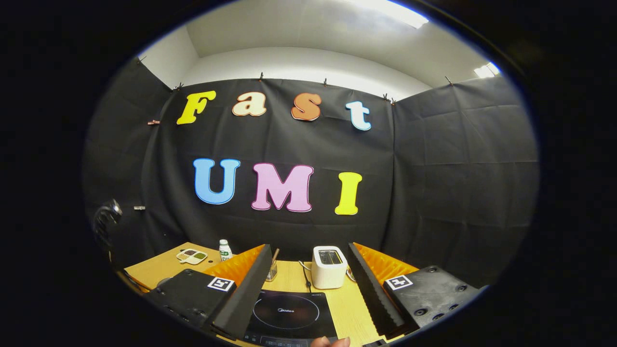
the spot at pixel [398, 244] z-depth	87.5 centimeters
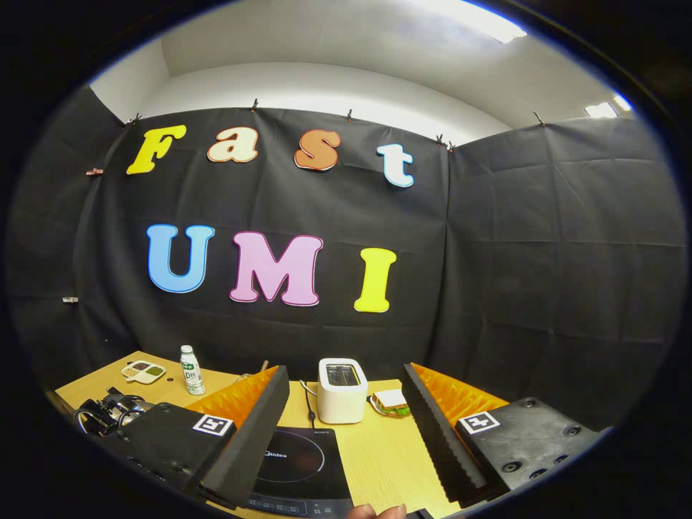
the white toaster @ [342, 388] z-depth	49.5 centimeters
